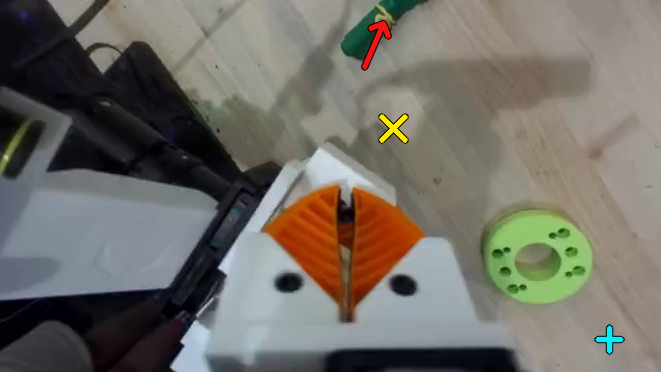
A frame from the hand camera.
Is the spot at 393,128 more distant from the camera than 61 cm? No
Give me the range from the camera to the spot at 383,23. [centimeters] It's roughly 32.4 cm from the lens.
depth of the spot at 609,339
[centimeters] The camera is 36.4 cm from the spot at 609,339.
